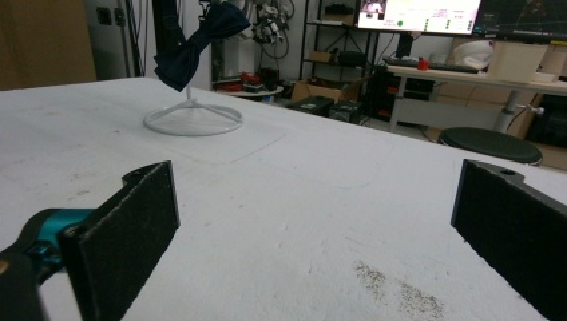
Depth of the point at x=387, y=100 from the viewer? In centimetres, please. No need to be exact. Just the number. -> 272
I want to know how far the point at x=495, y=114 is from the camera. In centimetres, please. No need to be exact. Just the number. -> 163
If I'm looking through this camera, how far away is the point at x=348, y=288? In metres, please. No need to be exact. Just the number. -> 0.17
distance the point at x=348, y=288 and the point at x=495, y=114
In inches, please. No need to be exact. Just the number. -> 75
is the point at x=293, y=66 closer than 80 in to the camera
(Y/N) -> N
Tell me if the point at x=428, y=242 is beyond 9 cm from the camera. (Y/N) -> Y
